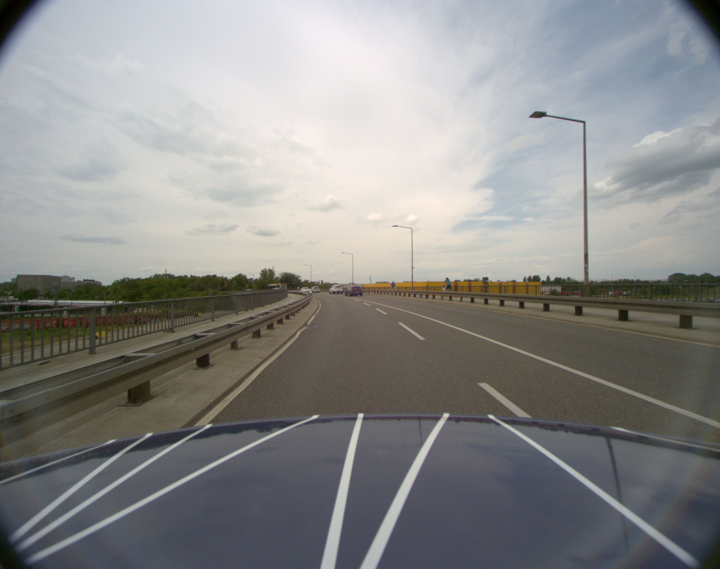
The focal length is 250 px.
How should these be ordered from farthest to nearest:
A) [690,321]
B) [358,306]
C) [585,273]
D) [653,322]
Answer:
1. [358,306]
2. [585,273]
3. [653,322]
4. [690,321]

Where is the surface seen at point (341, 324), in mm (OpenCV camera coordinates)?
(-840, 1570, 10705)

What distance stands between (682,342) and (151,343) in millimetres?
12743

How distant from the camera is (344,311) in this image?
52.0ft

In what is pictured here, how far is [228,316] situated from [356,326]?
19.5 feet

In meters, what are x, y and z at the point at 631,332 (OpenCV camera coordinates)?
(7.09, 1.19, 6.64)

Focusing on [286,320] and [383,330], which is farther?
[286,320]

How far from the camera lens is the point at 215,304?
403 inches

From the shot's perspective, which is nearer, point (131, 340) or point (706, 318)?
point (706, 318)

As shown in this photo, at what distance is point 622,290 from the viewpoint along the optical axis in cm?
970

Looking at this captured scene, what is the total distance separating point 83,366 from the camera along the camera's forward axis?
4.97 meters

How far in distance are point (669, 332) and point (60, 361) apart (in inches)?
554

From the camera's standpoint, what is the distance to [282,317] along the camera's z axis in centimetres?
898

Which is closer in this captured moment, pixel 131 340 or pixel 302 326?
pixel 131 340

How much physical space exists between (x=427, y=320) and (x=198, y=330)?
340 inches

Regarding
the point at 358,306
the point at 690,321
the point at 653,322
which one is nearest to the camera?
the point at 690,321

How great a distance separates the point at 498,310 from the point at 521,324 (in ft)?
11.0

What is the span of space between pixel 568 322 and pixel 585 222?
594 cm

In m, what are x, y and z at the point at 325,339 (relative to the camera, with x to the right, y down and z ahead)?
(-1.12, 1.65, 7.99)

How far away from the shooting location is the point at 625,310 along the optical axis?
7.04 meters

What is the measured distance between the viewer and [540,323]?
8.77 m

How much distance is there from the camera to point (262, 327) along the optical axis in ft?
22.8

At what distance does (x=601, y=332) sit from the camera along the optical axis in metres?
7.08
